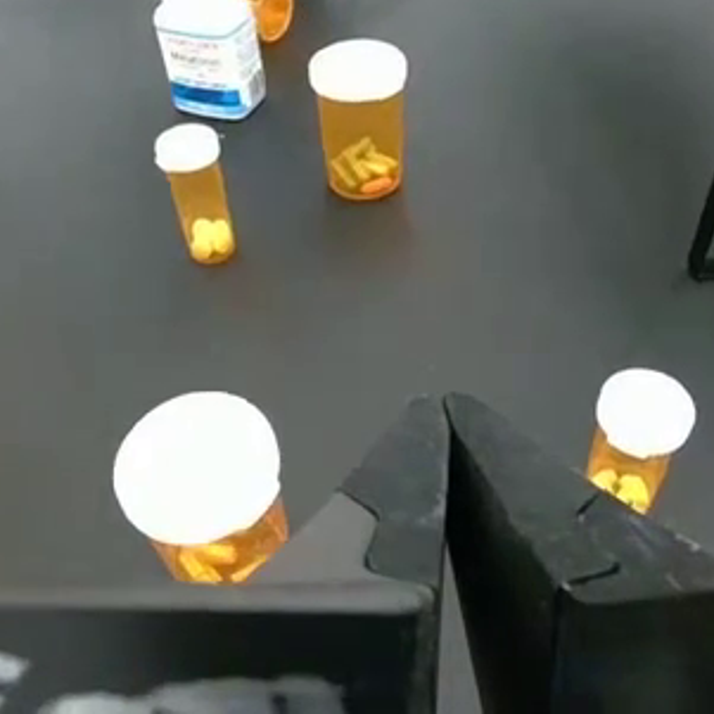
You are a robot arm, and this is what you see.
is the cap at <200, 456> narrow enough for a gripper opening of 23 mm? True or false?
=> False
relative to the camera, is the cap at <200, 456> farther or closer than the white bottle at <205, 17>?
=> Closer
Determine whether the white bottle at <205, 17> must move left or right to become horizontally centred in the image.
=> Right
